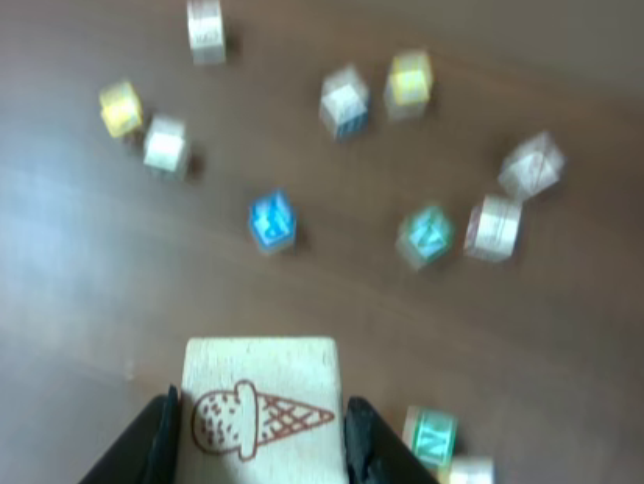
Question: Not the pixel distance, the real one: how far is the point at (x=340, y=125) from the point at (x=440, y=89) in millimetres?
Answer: In the real scene, the point at (x=340, y=125) and the point at (x=440, y=89) are separated by 111 mm, point to point.

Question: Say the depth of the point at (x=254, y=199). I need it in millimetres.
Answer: The point at (x=254, y=199) is at a depth of 443 mm.

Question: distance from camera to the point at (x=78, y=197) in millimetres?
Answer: The depth at the point at (x=78, y=197) is 430 mm.

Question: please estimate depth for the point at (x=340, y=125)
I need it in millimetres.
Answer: The point at (x=340, y=125) has a depth from the camera of 437 mm.

